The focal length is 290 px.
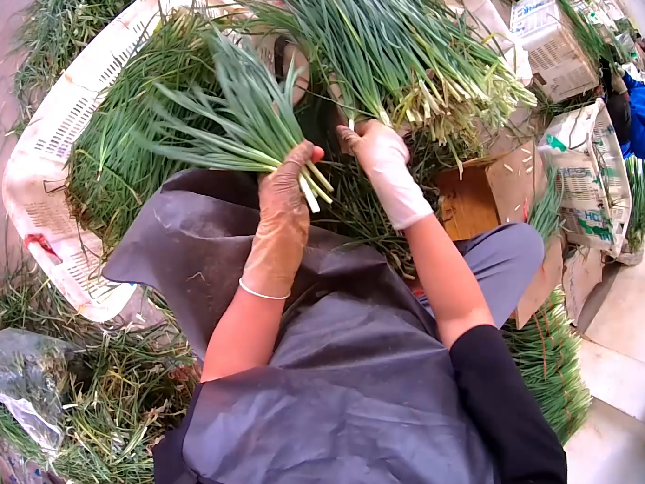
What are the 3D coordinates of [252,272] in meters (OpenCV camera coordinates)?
(-0.082, 0.036, 0.331)

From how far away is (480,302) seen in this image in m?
0.37

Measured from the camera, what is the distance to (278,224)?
1.053ft

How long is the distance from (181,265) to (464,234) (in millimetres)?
843

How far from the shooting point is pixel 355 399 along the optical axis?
0.737 feet

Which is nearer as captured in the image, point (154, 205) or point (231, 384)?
point (231, 384)

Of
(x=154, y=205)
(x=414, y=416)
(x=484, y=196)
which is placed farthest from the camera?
(x=484, y=196)

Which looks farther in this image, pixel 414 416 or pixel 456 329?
pixel 456 329

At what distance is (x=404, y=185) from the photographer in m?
0.38

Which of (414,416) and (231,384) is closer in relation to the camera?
(414,416)

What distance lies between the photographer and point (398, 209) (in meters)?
0.38

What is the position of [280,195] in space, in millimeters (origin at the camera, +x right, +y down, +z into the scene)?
(-48, -53, 321)

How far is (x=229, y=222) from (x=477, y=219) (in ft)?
2.37

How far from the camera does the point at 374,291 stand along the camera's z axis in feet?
1.58

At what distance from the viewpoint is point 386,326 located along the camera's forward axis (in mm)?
327

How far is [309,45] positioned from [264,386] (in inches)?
20.40

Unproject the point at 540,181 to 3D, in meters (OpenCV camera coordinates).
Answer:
(0.654, -0.175, 0.653)

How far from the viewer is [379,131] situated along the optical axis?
391 mm

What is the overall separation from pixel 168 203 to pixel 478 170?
738 millimetres

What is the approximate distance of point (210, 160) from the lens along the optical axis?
340 mm

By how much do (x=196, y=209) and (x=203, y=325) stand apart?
0.524ft

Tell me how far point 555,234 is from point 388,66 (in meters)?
0.73

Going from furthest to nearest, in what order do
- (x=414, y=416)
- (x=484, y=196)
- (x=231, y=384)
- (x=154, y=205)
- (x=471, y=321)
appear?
(x=484, y=196)
(x=471, y=321)
(x=154, y=205)
(x=231, y=384)
(x=414, y=416)
